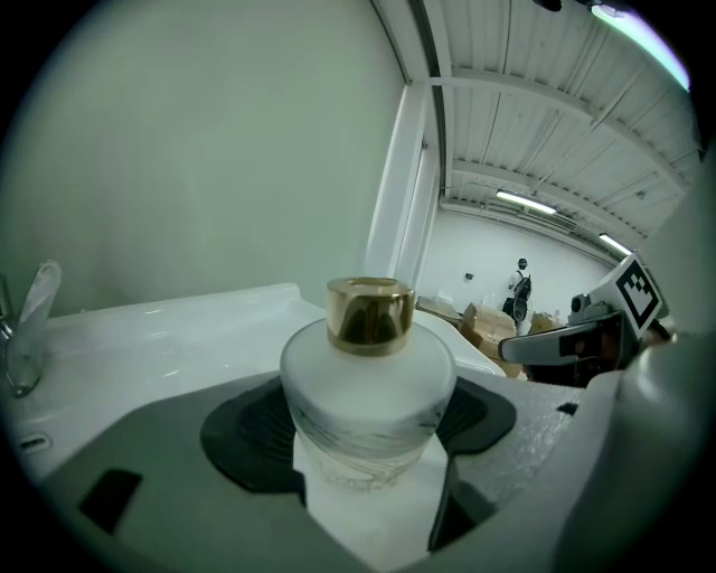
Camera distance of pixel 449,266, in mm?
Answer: Approx. 3982 millimetres
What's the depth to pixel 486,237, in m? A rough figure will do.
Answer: Approx. 3.56 metres
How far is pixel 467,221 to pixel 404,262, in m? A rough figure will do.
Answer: Approx. 2.95 metres
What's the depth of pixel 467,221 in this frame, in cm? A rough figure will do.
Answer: Approx. 371 centimetres
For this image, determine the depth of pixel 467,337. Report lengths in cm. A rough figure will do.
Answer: Approx. 170 centimetres
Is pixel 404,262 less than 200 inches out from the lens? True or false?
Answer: True
